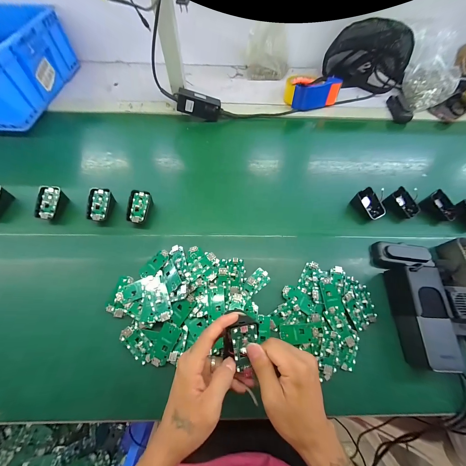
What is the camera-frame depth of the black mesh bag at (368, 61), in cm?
65.0
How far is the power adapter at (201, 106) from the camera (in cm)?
56.8
